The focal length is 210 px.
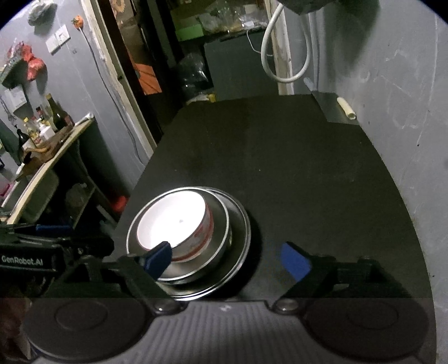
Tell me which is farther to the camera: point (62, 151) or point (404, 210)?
point (62, 151)

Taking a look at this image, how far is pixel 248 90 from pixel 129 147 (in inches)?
29.96

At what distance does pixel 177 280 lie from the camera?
19.9 centimetres

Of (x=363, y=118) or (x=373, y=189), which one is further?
(x=363, y=118)

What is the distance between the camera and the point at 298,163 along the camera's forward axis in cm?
34.8

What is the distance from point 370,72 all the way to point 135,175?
50.48 inches

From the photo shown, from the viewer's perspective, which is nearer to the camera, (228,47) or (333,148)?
(333,148)

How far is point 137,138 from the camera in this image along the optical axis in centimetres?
101.9

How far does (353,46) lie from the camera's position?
1.014 ft

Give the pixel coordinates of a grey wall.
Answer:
(406, 112)

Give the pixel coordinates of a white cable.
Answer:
[264, 55]

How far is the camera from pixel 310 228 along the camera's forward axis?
0.868 ft

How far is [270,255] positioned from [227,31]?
4.417ft

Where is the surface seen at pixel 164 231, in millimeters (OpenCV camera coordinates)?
(-68, 37, 208)

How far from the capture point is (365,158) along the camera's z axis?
322 millimetres

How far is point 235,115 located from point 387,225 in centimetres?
43.2

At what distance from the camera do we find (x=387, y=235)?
8.80 inches

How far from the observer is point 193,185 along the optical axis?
14.54 inches

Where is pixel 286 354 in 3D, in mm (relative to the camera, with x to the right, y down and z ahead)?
(14, 38, 37)
